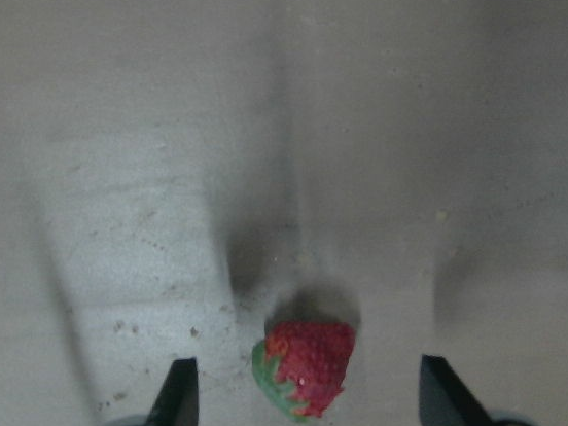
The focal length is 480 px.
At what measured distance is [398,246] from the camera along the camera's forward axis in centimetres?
16.7

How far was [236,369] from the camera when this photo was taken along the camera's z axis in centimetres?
18.0

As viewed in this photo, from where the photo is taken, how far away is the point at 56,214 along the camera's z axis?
0.541 feet

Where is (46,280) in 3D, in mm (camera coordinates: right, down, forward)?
(-86, 25, 171)

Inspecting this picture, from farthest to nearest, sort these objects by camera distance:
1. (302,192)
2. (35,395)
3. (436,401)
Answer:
(35,395)
(302,192)
(436,401)

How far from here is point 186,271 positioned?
0.17 metres

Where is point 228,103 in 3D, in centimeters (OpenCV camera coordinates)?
(-1.8, -3.6, 15.4)

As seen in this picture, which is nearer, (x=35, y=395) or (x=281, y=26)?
(x=281, y=26)

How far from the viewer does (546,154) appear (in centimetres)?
15.8

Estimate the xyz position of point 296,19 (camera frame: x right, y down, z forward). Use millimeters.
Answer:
(4, -60, 147)

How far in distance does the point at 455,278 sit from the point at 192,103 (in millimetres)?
108

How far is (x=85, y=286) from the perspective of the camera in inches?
6.77

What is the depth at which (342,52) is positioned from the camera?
150mm

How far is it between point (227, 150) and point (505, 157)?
0.300 feet

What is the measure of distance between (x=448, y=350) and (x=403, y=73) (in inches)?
3.95

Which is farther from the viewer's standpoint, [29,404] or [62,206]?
[29,404]

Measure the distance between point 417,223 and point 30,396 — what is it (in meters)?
0.16

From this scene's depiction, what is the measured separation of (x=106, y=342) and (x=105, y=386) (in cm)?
1.9

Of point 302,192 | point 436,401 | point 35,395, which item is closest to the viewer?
point 436,401

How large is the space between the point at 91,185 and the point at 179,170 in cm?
3.1

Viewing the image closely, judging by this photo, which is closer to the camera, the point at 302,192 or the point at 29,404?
the point at 302,192

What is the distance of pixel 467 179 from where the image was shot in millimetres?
160

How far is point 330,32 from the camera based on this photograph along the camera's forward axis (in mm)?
148
